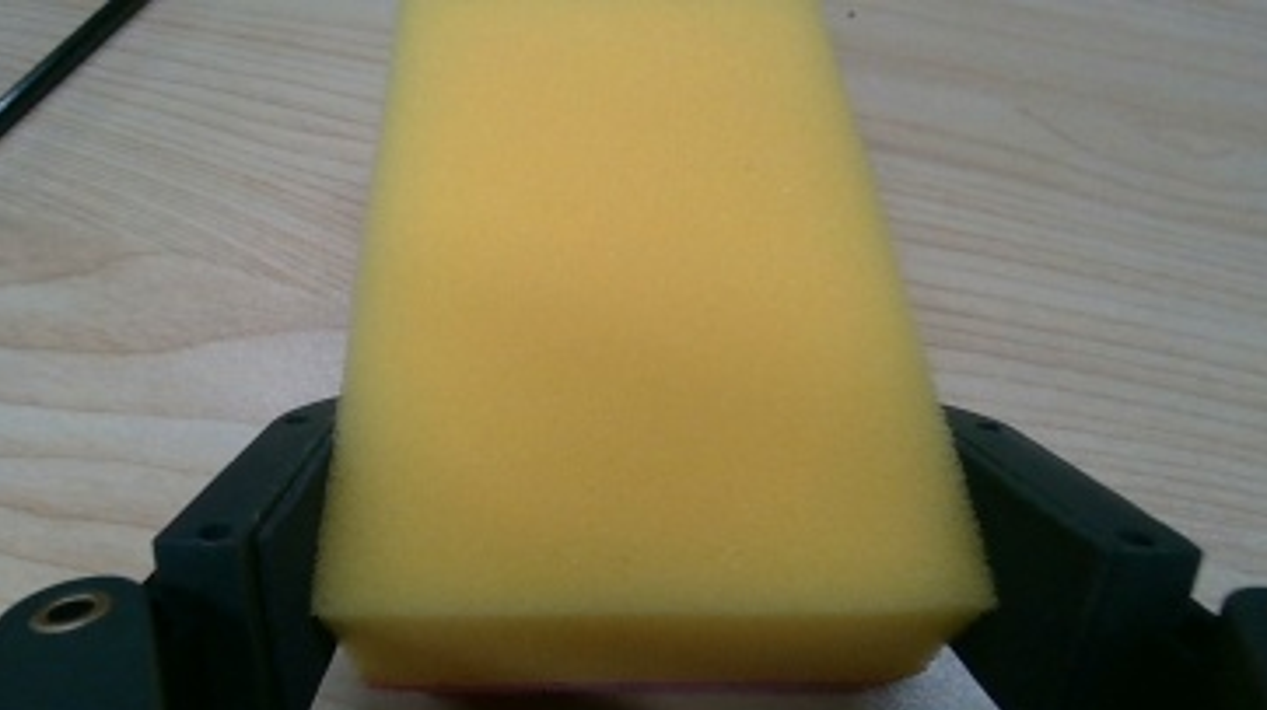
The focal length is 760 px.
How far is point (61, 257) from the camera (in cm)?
14.6
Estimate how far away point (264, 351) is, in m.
0.134
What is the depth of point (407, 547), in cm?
7.2
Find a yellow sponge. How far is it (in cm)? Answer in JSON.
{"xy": [645, 498], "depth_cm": 7.4}
